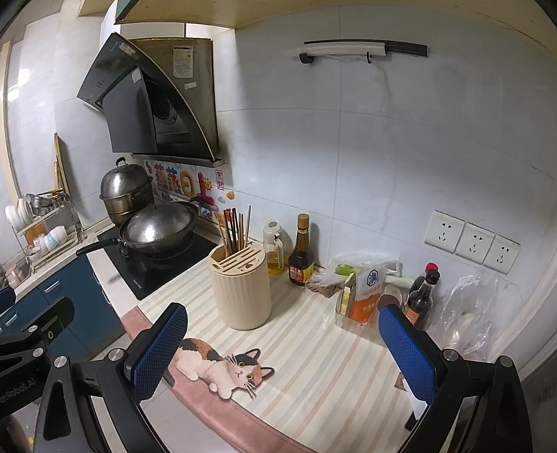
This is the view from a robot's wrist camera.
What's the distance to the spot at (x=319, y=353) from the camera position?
About 52.9 centimetres.
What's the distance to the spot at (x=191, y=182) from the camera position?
About 101.4 centimetres.
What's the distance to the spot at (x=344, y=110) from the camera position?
About 49.5 centimetres.
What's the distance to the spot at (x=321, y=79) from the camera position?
About 48.7 centimetres.
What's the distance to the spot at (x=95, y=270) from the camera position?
About 80.0 centimetres.
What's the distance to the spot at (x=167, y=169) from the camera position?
About 111.0 centimetres.
